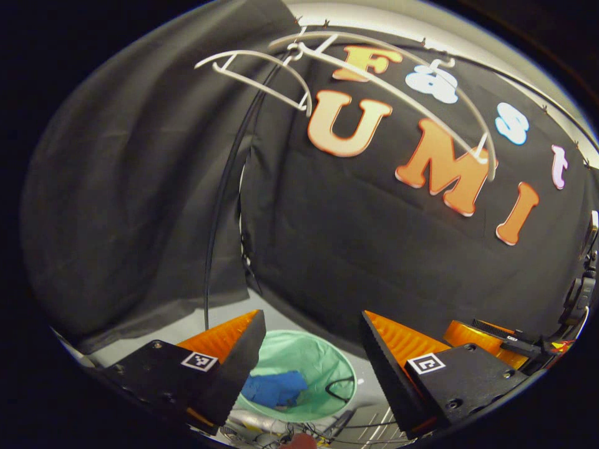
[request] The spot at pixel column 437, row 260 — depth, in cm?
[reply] 64.4
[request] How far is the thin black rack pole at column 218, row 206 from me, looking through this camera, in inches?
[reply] 17.2
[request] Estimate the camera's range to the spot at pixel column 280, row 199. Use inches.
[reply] 35.5
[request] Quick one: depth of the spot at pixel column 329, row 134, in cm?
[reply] 70.8
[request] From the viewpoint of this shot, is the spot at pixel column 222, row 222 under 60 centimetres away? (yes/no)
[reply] No.
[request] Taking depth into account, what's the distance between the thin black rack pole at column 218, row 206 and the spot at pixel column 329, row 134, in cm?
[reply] 53.9
